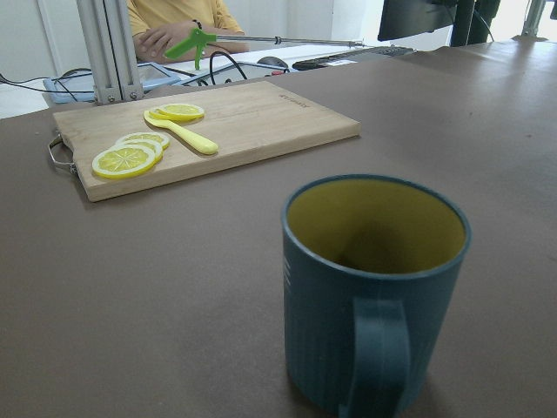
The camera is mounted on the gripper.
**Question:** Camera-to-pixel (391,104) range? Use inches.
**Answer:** 24.8 in

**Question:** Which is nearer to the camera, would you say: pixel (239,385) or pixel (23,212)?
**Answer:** pixel (239,385)

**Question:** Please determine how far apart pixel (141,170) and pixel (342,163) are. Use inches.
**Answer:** 8.3 in

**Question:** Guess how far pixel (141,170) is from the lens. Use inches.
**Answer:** 14.9 in

